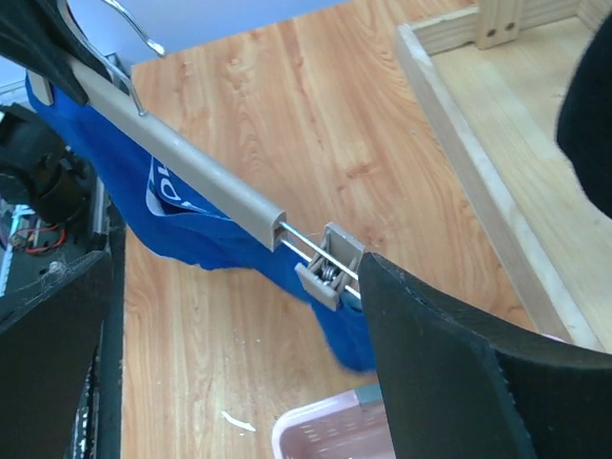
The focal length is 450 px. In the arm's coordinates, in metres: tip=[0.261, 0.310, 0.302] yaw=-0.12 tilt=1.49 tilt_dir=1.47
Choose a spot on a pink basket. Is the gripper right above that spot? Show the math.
Pink basket: at (336, 427)
Going straight down, the gripper lands at: (318, 421)
Offset right in the image ~ 0.018 m
Offset up in the image ~ -0.012 m
Image right, in the arm's axes = (cos(yaw), sin(yaw)) = (cos(-0.12), sin(-0.12)) = (0.993, -0.120)
Image up, in the arm's axes = (-sin(yaw), cos(yaw)) = (0.120, 0.993)
Move = offset right * image right + offset up * image up = 0.018 * (0.993, -0.120) + (-0.012) * (0.120, 0.993) = (0.016, -0.014) m
Target = tip + move = (0.261, 0.310) + (0.016, -0.014) = (0.277, 0.296) m
Length of the move = sqrt(0.016**2 + (-0.014)**2) = 0.021 m
Lined up (within 0.02 m)? 0.021 >= 0.02, so no
